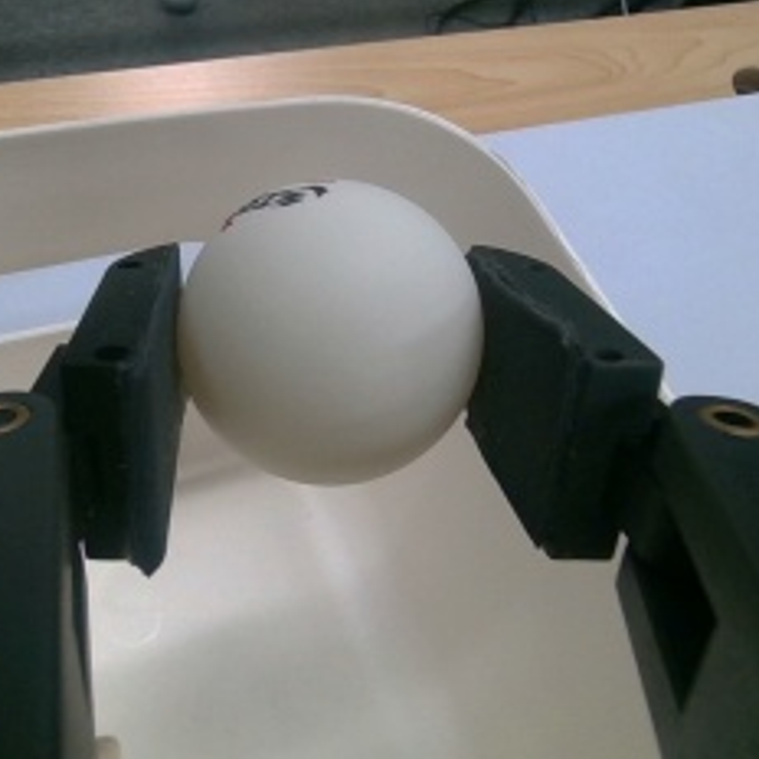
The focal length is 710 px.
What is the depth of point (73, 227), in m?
0.149
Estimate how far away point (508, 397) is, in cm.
9.6
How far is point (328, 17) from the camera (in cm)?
150.4
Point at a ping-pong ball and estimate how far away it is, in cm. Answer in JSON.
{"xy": [328, 318], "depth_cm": 9.4}
